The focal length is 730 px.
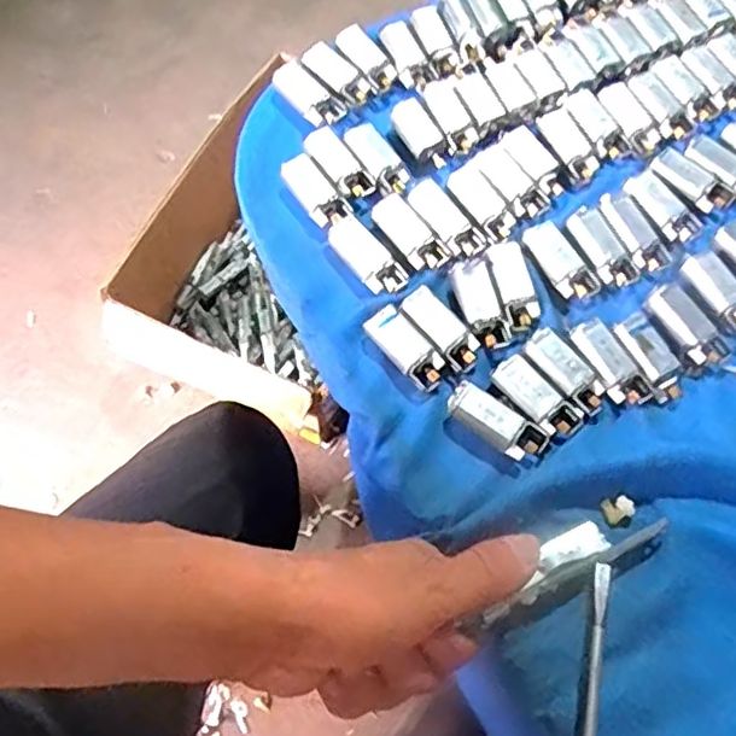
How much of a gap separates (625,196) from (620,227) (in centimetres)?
2.2

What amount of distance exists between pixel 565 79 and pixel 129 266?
630 millimetres

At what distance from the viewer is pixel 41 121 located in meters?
1.198

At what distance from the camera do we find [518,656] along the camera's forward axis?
321mm

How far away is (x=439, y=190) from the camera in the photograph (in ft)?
1.323

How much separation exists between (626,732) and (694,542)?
0.089 metres

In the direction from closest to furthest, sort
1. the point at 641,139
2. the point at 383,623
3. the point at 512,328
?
the point at 383,623
the point at 512,328
the point at 641,139

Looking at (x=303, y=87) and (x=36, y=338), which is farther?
(x=36, y=338)

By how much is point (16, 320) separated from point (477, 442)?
0.919m

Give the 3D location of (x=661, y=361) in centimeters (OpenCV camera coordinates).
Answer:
(14.4, -0.3, 36.1)

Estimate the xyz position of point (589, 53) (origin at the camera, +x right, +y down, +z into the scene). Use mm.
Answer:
(131, -186, 436)

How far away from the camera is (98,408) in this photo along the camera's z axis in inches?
40.46

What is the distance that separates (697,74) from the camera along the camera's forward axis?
1.414ft

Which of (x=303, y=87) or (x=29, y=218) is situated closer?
(x=303, y=87)

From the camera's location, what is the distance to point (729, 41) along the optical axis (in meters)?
0.440

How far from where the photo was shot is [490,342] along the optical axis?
0.371m

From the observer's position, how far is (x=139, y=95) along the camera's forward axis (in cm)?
123.1

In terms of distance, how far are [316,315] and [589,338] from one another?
0.138 m

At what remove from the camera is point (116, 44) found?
4.085 ft

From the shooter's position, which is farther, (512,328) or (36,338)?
(36,338)

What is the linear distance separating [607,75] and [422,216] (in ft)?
0.483

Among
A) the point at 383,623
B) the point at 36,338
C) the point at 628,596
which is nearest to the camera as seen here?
the point at 383,623

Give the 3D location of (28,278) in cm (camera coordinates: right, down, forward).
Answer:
(-51.7, -13.7, 111.7)
